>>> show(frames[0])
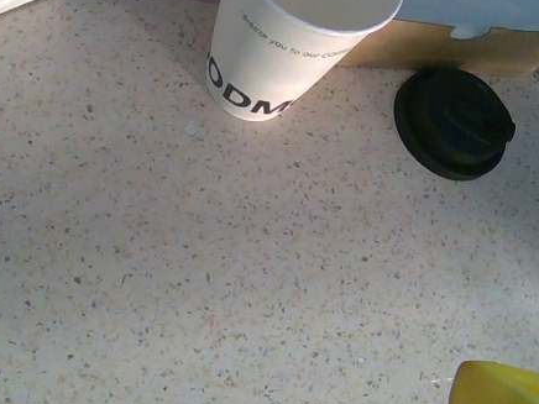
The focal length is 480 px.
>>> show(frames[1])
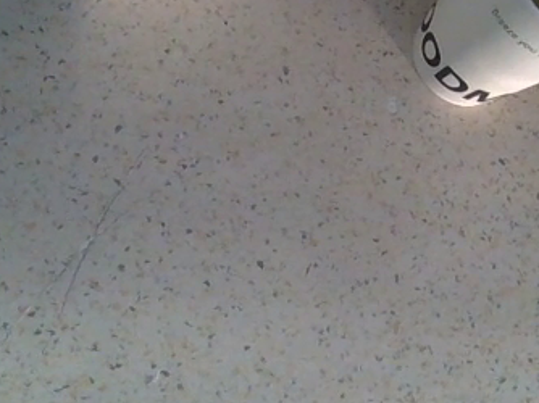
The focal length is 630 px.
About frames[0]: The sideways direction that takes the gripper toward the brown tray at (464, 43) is right.
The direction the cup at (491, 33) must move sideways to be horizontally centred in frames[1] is left.
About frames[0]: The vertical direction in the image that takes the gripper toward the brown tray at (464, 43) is up.
